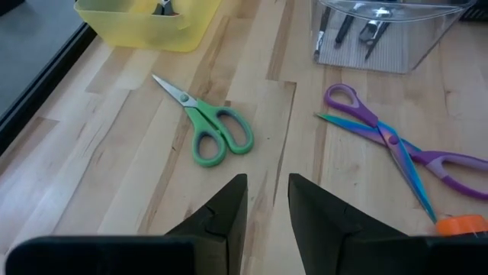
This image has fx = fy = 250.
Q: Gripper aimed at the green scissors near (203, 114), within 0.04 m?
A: no
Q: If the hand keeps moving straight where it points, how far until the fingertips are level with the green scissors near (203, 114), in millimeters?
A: about 204 mm
